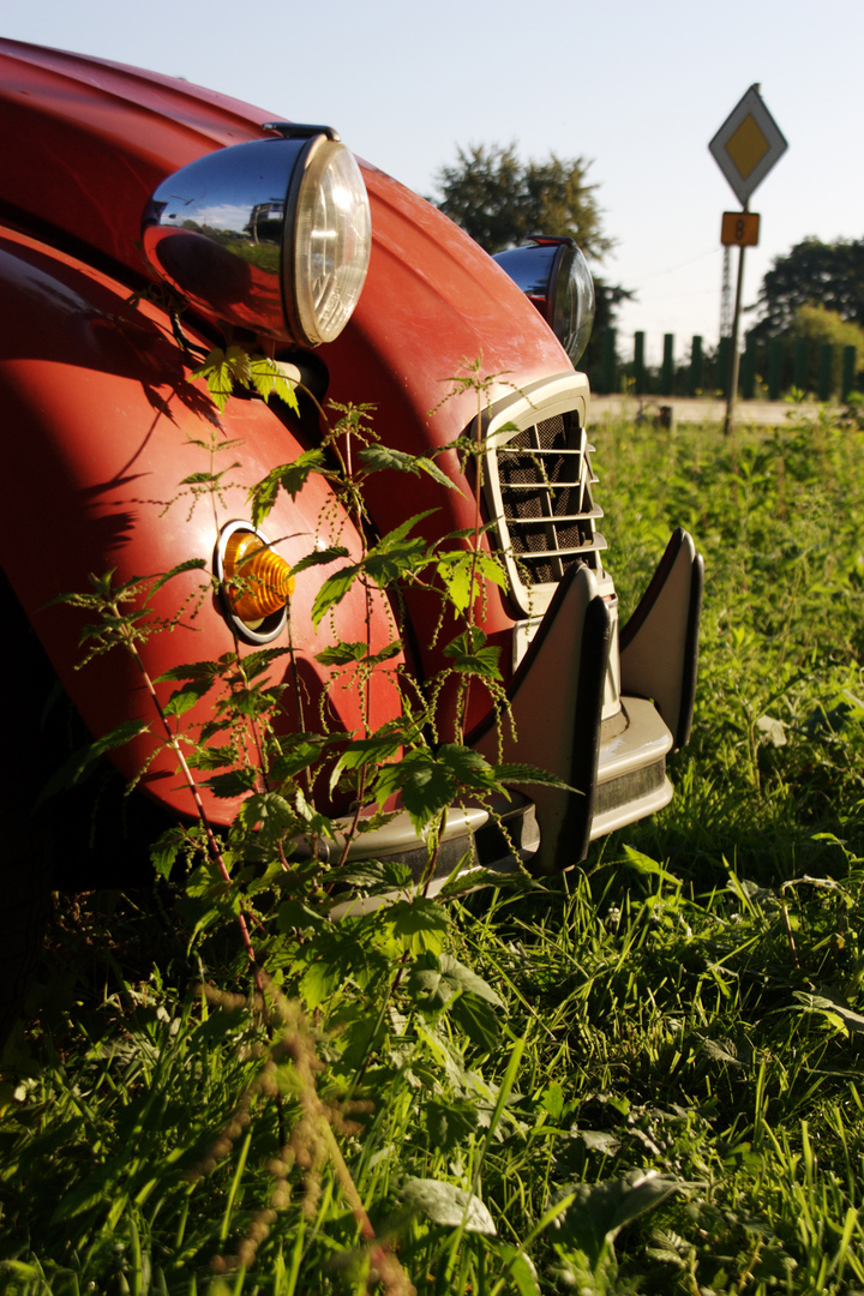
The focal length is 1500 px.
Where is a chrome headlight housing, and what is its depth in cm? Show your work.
Location: (265, 235)
Edge pixels: (144, 222), (370, 243)
Apparent size = sqrt((370 - 144)^2 + (243 - 222)^2) = 227 px
Actual size ≈ 20.1 cm
Distance from the camera = focal length * actual size / apparent size = 1500 * 20.1 / 227 = 132.8 cm
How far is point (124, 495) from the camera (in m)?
1.257
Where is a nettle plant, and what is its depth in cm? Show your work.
Location: (282, 826)
Edge pixels: (276, 366), (387, 1285)
Apparent size = sqrt((387 - 276)^2 + (1285 - 366)^2) = 926 px
Actual size ≈ 75.9 cm
Distance from the camera = focal length * actual size / apparent size = 1500 * 75.9 / 926 = 122.9 cm
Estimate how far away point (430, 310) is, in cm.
157.2
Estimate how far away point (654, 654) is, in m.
1.765
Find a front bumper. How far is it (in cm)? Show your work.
Location: (580, 729)
Edge pixels: (359, 910), (701, 561)
Apparent size = sqrt((701 - 359)^2 + (910 - 561)^2) = 489 px
Actual size ≈ 47.0 cm
Distance from the camera = focal length * actual size / apparent size = 1500 * 47.0 / 489 = 144.2 cm
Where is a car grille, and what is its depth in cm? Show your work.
Location: (544, 501)
Edge pixels: (541, 420), (547, 583)
Apparent size = sqrt((547 - 541)^2 + (583 - 420)^2) = 163 px
Actual size ≈ 17.9 cm
Distance from the camera = focal length * actual size / apparent size = 1500 * 17.9 / 163 = 164.7 cm
